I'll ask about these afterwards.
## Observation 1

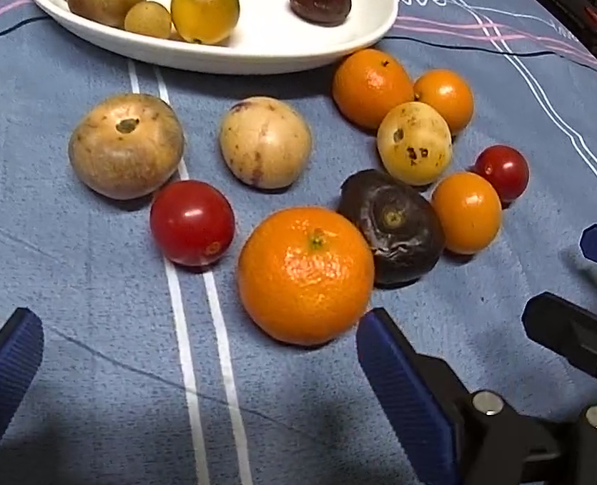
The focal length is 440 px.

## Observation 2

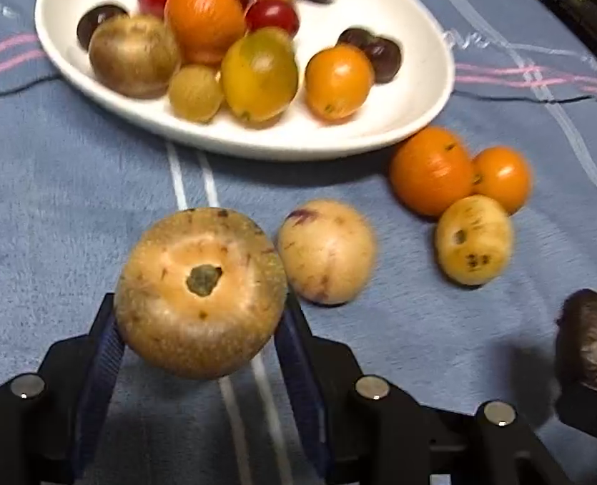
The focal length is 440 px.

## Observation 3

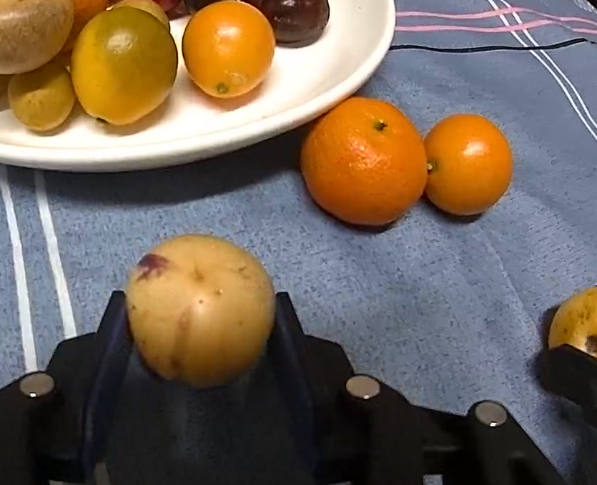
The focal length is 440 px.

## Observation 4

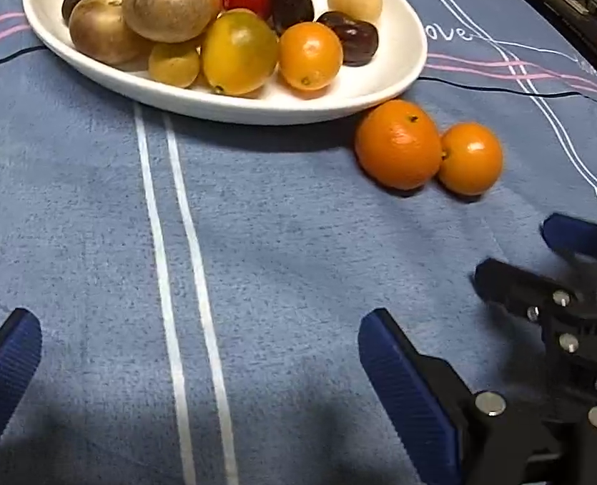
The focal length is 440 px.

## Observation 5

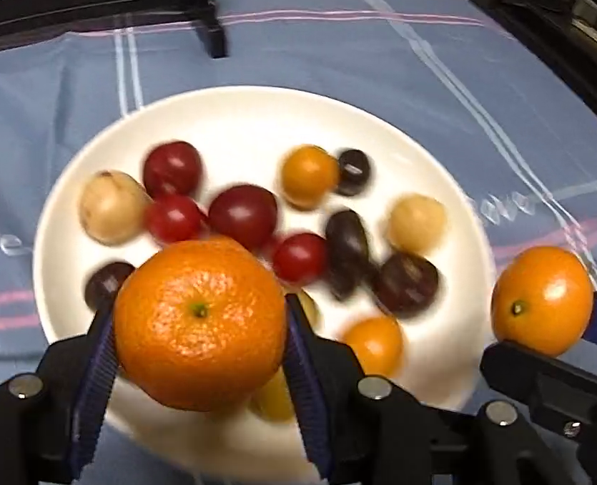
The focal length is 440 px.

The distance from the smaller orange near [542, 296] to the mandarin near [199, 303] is 0.10 metres.
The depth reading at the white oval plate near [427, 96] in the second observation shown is 0.23 metres.
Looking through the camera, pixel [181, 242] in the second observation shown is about 0.11 metres away.
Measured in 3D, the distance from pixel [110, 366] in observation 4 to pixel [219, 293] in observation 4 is 0.05 metres.
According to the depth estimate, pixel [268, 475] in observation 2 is 0.13 metres from the camera.
